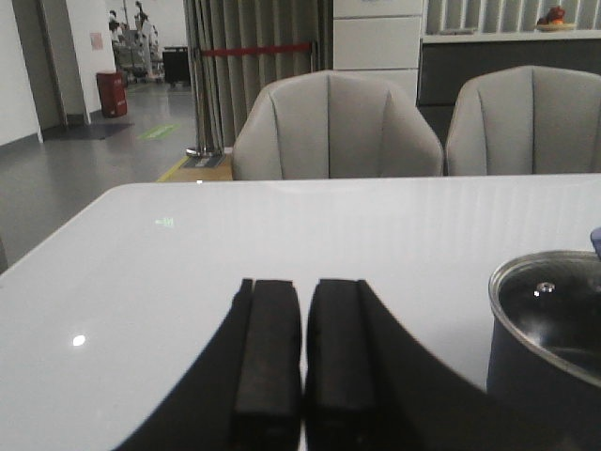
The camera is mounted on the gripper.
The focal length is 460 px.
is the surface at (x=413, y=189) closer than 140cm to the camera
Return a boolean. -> true
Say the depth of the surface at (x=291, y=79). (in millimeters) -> I'd say 1155mm.
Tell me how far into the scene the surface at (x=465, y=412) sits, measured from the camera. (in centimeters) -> The depth is 6.8cm.
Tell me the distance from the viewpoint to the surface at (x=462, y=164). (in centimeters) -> 104.7cm from the camera.
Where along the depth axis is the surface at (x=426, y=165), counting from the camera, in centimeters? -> The surface at (x=426, y=165) sits about 104.4cm away.
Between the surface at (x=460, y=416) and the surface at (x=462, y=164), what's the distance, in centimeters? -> Around 104.5cm, point to point.
